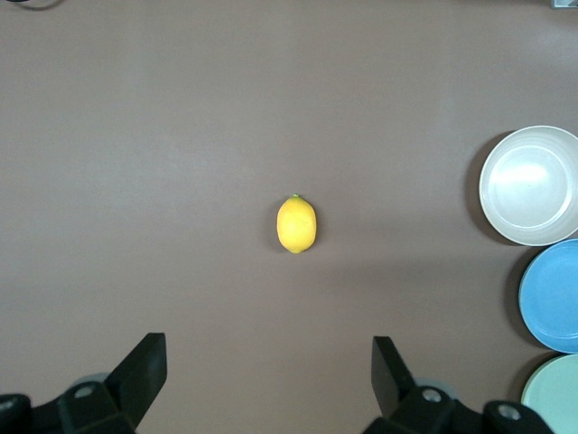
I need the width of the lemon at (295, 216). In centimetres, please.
Side to side, the width of the lemon at (295, 216) is about 5.9 cm.

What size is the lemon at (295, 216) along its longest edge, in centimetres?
Taking its longest dimension, the lemon at (295, 216) measures about 9.3 cm.

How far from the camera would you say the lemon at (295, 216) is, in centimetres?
The range from the camera to the lemon at (295, 216) is 54.2 cm.

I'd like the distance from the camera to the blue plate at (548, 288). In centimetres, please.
The distance from the camera to the blue plate at (548, 288) is 60.1 cm.

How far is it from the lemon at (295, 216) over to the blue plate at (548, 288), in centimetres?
distance from the lemon at (295, 216) to the blue plate at (548, 288) is roughly 46.0 cm

